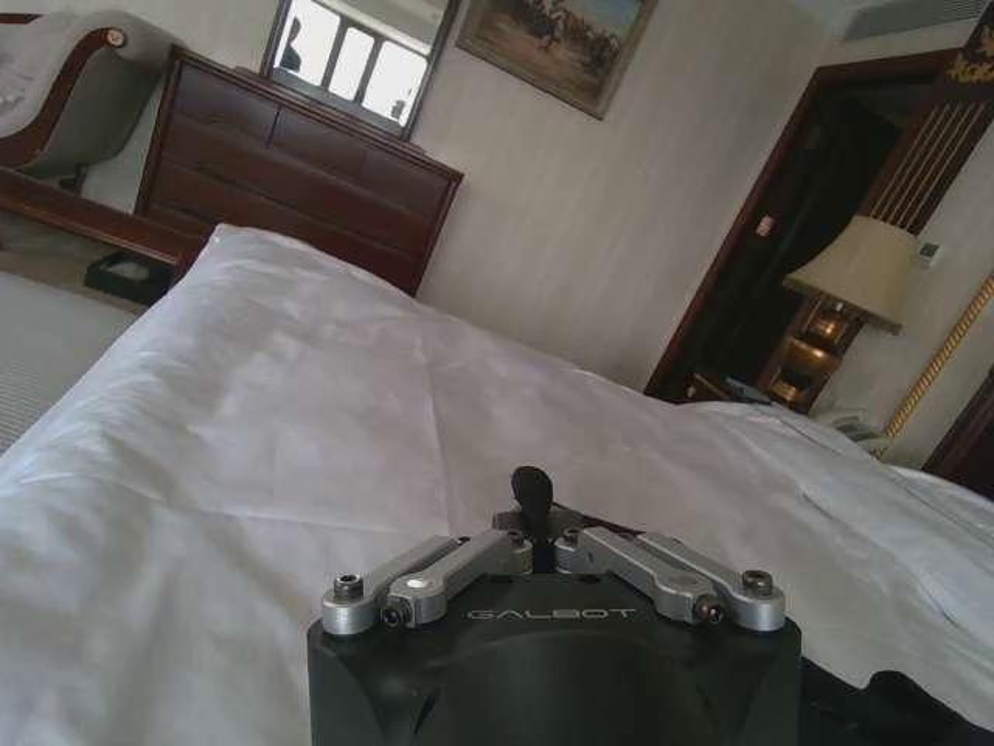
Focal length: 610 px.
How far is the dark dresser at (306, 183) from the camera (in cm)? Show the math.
Real size ≈ 114.4 cm
Opposite edges: (155, 132), (439, 229)
Size in the image = sqrt((439 - 155)^2 + (229 - 132)^2) = 300 px
Depth = focal length * real size / size in the image = 610 * 114.4 / 300 = 232.6 cm
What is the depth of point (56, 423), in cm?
50.4
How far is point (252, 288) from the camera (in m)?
0.886
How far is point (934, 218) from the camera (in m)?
2.275
